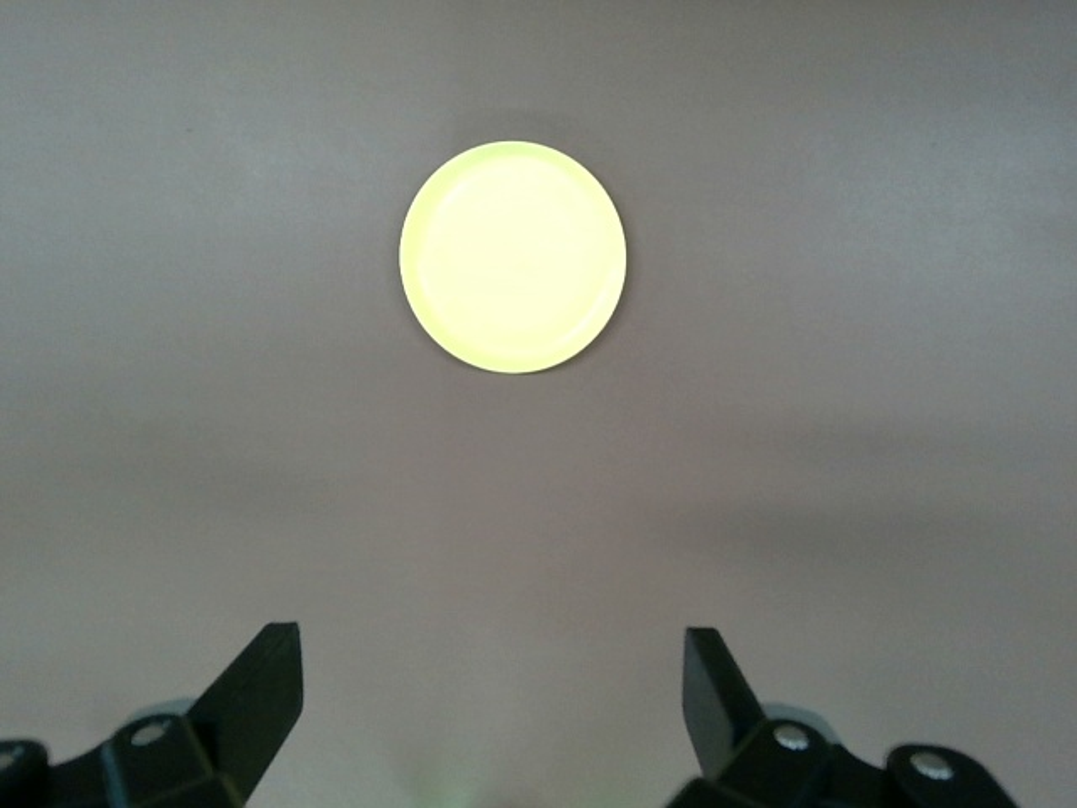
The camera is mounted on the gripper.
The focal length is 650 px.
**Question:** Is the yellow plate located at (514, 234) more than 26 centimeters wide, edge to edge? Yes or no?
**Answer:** no

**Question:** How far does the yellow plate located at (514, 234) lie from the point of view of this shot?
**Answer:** 54.1 centimeters

